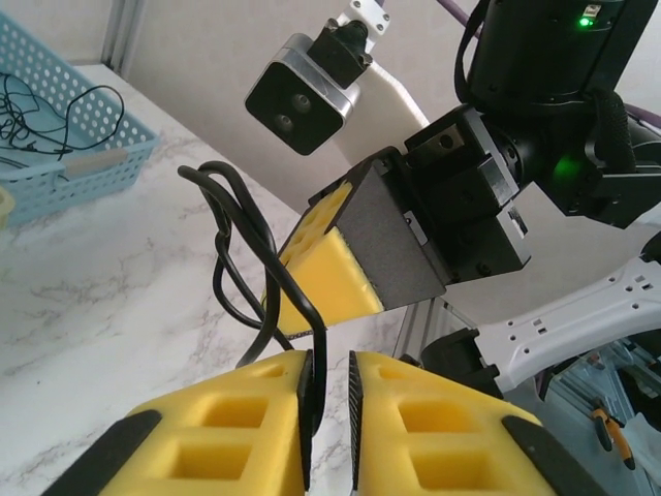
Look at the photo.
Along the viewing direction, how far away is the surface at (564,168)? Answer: About 0.234 m from the camera.
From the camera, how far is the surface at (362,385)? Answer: The camera is 0.076 m from the surface at (362,385).
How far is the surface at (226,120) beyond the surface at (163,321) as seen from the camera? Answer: Looks like 0.342 m.
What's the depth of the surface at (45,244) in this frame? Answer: The depth is 0.423 m.
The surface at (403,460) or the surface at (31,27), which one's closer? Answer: Going with the surface at (403,460).
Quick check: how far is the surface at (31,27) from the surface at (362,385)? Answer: ~0.797 m
